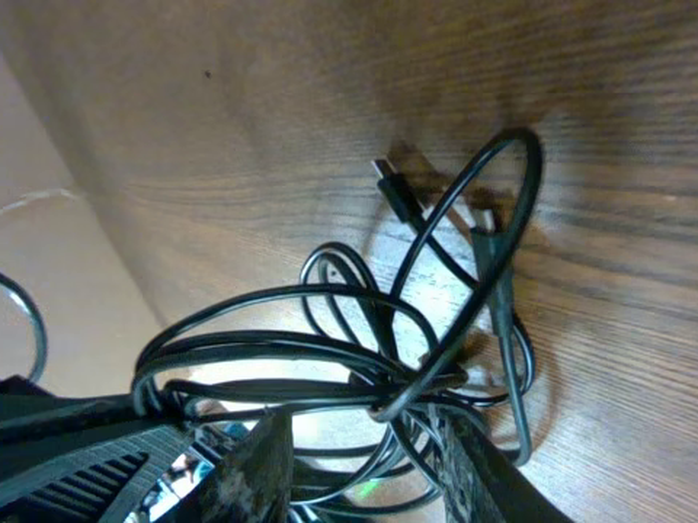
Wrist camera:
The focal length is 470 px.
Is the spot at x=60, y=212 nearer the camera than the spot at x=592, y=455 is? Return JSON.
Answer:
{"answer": false}
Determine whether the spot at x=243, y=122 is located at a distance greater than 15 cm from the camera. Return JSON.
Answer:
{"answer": true}
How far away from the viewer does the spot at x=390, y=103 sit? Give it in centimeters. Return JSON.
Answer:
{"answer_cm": 14.5}
